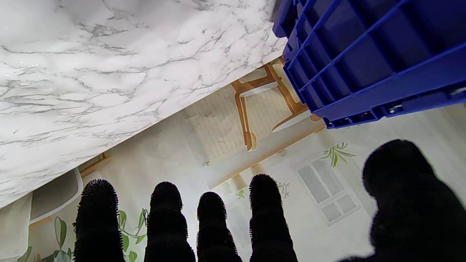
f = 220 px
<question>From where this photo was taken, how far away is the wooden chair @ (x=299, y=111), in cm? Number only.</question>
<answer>63.1</answer>
